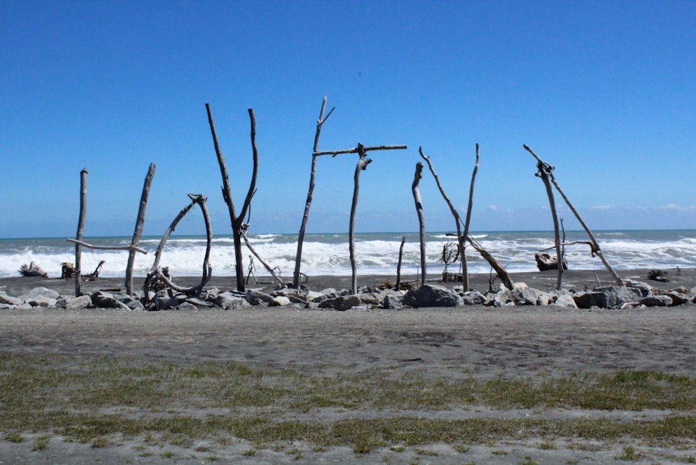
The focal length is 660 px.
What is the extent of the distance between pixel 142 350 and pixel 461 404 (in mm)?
4757

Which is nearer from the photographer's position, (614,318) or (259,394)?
(259,394)

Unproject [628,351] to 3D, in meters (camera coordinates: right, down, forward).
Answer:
(3.64, 1.54, 8.61)

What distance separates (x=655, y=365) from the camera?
765cm

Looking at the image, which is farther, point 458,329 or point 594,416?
point 458,329

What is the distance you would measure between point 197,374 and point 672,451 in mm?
4708

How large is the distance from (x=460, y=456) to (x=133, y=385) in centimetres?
358

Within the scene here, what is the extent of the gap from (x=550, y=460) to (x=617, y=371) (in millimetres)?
3218

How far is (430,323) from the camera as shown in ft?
37.1

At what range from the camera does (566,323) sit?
11.2 meters

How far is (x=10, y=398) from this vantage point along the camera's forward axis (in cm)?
605

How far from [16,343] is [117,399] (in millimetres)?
4124

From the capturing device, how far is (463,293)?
15.4m

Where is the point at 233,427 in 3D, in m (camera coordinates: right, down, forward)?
(-0.91, 1.54, 5.23)

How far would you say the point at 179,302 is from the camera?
14742 millimetres

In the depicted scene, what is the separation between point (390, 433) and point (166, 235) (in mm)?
11969

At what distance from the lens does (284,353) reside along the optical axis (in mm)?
8594

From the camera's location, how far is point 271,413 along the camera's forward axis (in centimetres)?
566

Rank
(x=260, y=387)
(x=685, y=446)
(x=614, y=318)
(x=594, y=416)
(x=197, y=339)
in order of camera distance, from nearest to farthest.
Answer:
(x=685, y=446) → (x=594, y=416) → (x=260, y=387) → (x=197, y=339) → (x=614, y=318)

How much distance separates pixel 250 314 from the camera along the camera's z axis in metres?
13.0

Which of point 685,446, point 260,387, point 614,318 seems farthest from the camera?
point 614,318

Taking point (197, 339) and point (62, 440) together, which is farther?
point (197, 339)

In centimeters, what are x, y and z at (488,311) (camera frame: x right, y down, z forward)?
(277, 156, 1302)
